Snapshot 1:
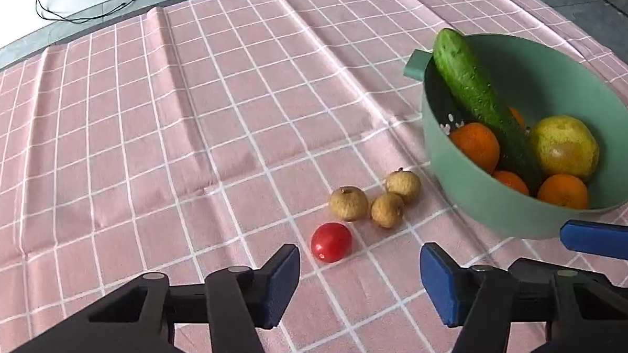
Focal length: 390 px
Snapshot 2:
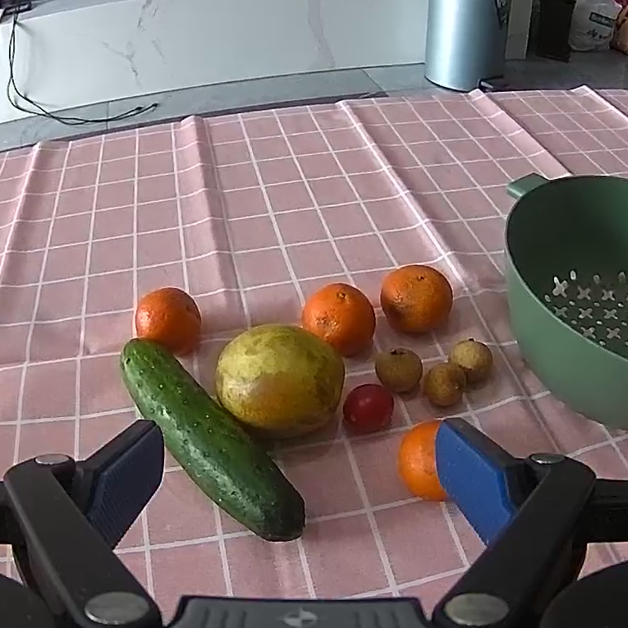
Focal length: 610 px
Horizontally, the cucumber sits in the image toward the left.
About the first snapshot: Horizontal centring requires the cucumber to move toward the left.
